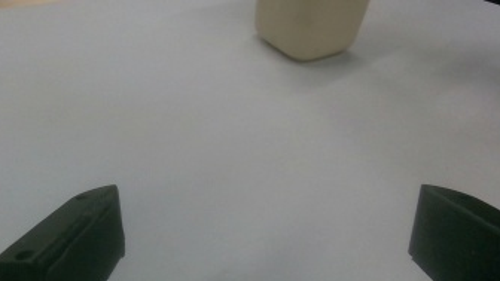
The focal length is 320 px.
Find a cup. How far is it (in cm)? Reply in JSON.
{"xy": [308, 26], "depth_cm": 26.6}
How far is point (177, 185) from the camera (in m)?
0.184
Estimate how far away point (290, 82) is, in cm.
27.2
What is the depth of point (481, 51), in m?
0.352
